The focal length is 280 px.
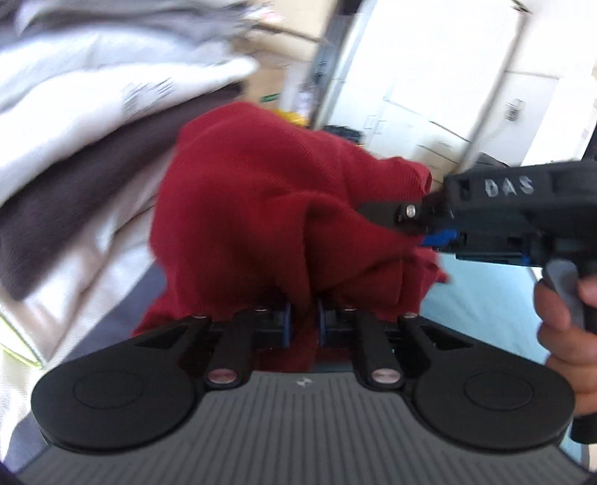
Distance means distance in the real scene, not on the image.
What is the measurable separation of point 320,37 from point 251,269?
70.42 inches

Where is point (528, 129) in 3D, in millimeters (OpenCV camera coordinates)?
(1146, -535, 1001)

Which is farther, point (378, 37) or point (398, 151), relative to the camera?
point (398, 151)

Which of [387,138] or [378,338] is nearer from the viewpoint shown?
[378,338]

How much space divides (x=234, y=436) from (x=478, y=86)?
6.876 ft

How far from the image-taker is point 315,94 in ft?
5.139

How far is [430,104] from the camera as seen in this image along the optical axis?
153.6cm

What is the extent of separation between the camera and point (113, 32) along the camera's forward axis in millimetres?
144

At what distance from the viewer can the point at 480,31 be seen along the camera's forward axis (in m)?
1.181

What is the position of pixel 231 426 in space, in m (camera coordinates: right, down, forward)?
(-0.015, 0.039, 0.045)

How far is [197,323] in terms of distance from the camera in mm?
86

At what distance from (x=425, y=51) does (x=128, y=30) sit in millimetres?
1759

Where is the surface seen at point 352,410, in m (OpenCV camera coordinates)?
(0.010, 0.038, 0.050)

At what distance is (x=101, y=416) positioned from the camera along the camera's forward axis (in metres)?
0.038

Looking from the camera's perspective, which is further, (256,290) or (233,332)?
(256,290)

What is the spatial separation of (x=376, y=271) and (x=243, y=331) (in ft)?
0.238

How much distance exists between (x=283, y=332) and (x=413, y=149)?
189.0 cm

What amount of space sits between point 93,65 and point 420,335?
274mm

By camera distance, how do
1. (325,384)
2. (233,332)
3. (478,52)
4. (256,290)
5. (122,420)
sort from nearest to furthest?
(122,420), (325,384), (233,332), (256,290), (478,52)

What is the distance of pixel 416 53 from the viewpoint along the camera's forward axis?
1.348m

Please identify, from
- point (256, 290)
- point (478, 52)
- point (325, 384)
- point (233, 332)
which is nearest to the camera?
point (325, 384)

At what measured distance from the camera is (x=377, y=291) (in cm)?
13.0

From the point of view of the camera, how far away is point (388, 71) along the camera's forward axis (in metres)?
1.435
